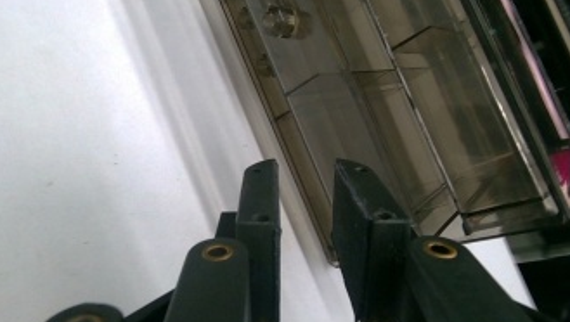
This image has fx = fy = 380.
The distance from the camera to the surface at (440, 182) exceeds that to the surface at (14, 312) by 5.3 centimetres.
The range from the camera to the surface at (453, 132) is 14.6 centimetres.
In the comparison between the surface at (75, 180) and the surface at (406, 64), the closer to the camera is the surface at (75, 180).
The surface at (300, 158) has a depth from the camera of 19.2 centimetres.
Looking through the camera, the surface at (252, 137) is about 18.7 centimetres away.
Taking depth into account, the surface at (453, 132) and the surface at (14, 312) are 15.5 centimetres apart.
